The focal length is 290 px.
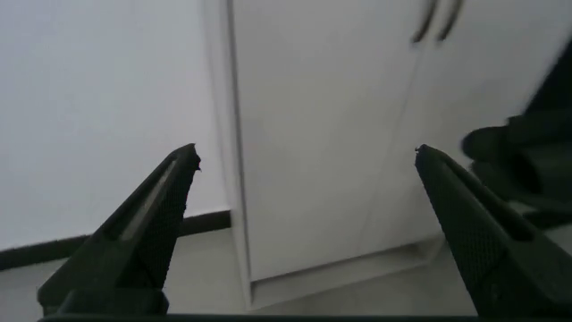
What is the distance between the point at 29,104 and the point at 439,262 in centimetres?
96.6

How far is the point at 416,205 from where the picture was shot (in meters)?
0.596

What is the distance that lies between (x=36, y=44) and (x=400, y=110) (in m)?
0.567

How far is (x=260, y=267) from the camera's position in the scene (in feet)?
1.832

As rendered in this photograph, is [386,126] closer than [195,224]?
Yes

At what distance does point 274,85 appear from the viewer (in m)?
0.330

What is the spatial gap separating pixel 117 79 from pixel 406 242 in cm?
70.2

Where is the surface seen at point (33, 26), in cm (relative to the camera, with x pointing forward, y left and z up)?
(44.8, 38.2, 20.8)

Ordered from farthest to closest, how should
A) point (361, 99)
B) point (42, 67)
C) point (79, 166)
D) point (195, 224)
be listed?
1. point (195, 224)
2. point (79, 166)
3. point (42, 67)
4. point (361, 99)

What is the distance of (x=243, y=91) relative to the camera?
322 millimetres

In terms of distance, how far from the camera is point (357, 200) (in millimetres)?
522

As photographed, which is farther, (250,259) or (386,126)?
(250,259)

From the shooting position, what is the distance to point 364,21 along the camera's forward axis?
0.319 metres

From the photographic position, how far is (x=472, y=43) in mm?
381

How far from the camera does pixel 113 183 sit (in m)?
0.640

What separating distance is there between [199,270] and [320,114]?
0.532 m

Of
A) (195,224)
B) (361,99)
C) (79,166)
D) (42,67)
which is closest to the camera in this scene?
(361,99)

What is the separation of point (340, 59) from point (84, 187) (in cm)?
59.4

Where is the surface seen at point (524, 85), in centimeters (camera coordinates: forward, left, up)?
(45.9, -37.7, 12.2)

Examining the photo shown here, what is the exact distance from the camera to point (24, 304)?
25.25 inches

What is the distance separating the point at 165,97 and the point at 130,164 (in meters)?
0.173

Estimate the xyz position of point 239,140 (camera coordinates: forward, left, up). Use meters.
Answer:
(0.359, 0.054, 0.027)

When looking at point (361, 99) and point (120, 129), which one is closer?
point (361, 99)
